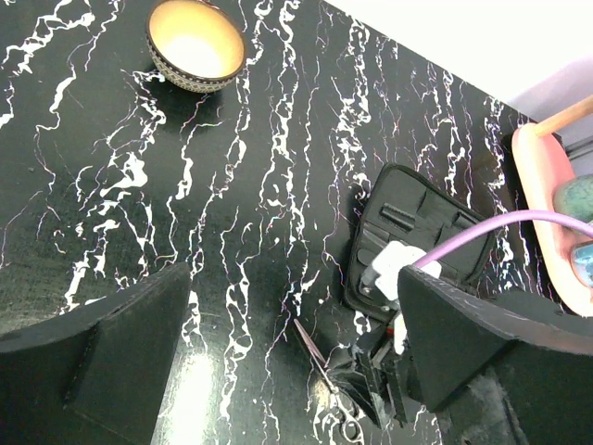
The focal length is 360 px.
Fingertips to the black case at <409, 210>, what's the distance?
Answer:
0.399 meters
